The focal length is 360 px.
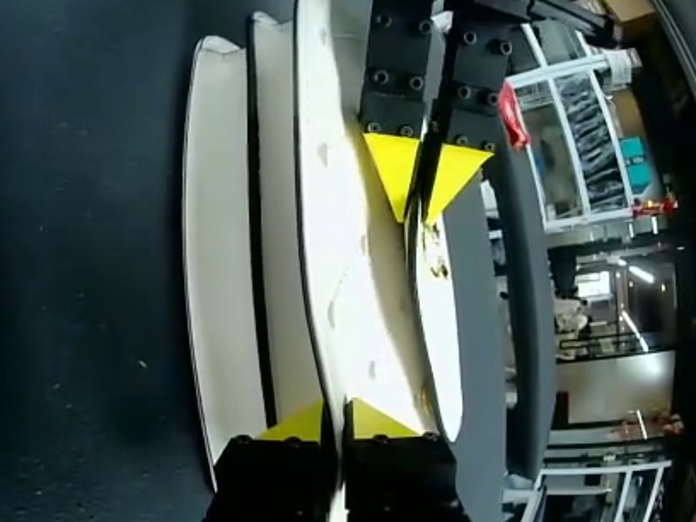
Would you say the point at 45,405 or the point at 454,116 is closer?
the point at 45,405

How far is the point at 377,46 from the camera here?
111mm

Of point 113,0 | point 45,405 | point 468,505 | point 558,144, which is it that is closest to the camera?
point 45,405

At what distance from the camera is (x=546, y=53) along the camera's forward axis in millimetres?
2464

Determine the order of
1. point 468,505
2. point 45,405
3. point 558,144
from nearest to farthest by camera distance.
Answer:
1. point 45,405
2. point 468,505
3. point 558,144

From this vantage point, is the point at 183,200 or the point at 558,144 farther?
the point at 558,144

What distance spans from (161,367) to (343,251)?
7.4cm

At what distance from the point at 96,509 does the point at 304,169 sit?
12.9 cm

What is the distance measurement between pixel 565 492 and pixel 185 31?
344.1 cm

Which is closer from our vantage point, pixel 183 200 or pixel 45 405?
pixel 45 405

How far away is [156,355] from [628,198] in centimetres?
278.8

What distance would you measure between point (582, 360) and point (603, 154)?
3096 millimetres

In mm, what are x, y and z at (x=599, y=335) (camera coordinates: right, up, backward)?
(3456, -996, -3989)

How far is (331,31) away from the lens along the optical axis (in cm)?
12.2

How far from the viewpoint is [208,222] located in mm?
130

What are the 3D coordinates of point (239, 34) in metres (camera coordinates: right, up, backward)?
(-0.056, 0.120, -0.157)

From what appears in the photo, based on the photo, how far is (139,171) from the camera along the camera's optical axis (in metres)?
0.110

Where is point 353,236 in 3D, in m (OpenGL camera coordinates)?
(0.002, 0.009, -0.125)

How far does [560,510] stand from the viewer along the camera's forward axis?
2350 millimetres

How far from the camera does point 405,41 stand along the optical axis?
0.109 metres

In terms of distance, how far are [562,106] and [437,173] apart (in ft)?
9.341

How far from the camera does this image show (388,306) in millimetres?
142

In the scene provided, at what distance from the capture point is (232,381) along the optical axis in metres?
0.124
